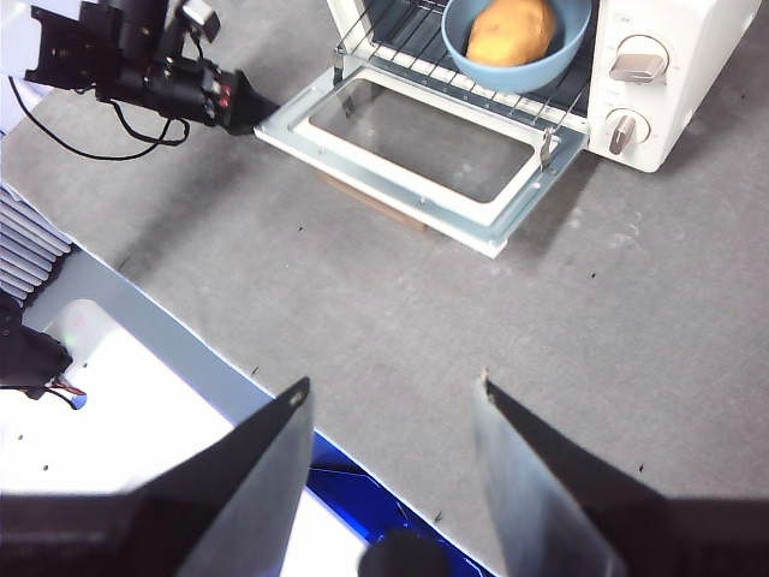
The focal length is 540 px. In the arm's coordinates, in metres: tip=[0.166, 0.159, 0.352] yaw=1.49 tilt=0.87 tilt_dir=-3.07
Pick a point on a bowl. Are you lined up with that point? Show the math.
Bowl: pixel (522, 78)
Going straight down, the gripper lands at: (468, 518)
Gap right in the picture ≈ 0.068 m
Gap up in the picture ≈ 0.312 m
Picture right, in the arm's axes = (cos(yaw), sin(yaw)) = (cos(1.49), sin(1.49)) = (0.081, 0.997)
Picture up, in the arm's axes = (-sin(yaw), cos(yaw)) = (-0.997, 0.081)
Move = gap right × picture right + gap up × picture up = 0.068 × (0.081, 0.997) + 0.312 × (-0.997, 0.081) = (-0.306, 0.093) m
Target = tip + move = (0.166, 0.159) + (-0.306, 0.093) = (-0.140, 0.252) m
Distance to move = √((-0.306)² + 0.093²) = 0.320 m
Lined up (within 0.02 m)? 0.320 ≥ 0.02, so no
